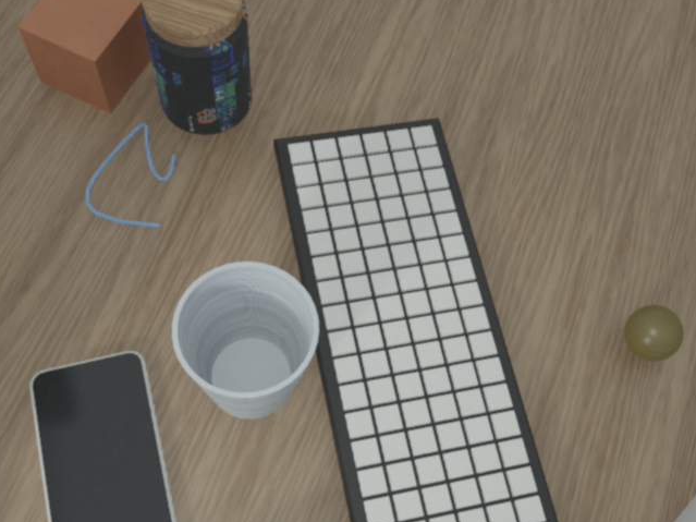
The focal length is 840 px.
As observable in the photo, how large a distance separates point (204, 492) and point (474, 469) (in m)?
0.174

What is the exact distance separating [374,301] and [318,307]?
39mm

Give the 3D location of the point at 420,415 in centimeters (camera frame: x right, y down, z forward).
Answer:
(4.8, 10.2, 54.9)

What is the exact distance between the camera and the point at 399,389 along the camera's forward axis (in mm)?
555

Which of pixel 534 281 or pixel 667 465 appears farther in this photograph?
pixel 534 281

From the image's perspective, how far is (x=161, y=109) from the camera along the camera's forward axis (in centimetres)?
65.5

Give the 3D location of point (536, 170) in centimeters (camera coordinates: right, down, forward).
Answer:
(14.8, -7.1, 65.7)

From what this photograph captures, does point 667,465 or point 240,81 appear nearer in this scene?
point 667,465

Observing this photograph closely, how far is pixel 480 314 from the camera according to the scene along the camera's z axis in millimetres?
583

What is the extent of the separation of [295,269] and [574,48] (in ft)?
1.030

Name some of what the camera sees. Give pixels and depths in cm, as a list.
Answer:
- jar [198,45]: 55.3 cm
- phone [105,481]: 52.5 cm
- ball [654,332]: 56.4 cm
- keyboard [418,378]: 55.9 cm

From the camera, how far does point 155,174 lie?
0.627m

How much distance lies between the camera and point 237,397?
466 millimetres

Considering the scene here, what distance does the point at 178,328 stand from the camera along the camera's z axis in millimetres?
482

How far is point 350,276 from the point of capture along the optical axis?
591 millimetres

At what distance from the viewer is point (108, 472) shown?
528 mm

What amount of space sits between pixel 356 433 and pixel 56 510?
191 mm
